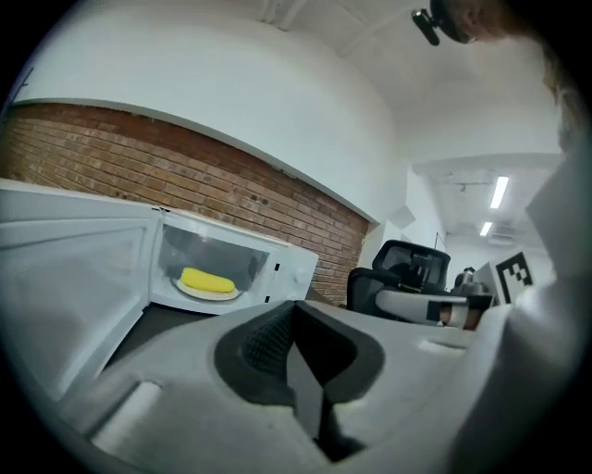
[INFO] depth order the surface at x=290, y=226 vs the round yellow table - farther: Round yellow table not found.
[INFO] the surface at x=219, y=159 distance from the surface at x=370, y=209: 46.6 in.
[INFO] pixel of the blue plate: Not in view.
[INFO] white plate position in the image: x=211, y=295
